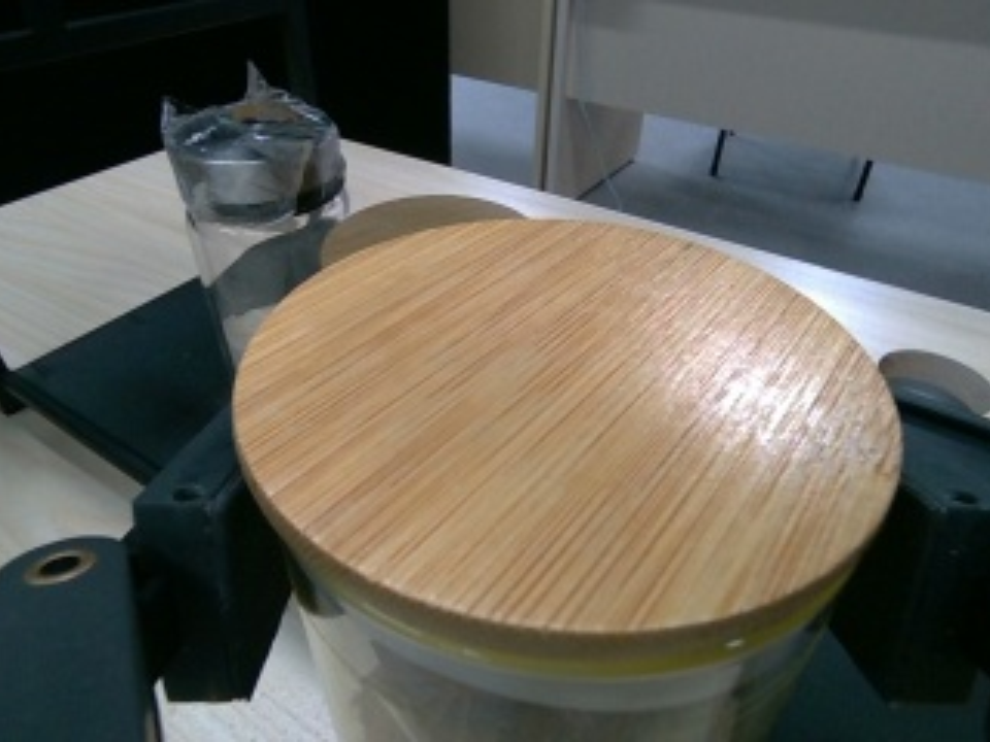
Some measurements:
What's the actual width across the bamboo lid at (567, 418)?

about 5.4 centimeters

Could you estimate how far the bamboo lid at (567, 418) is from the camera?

about 5.7 centimeters

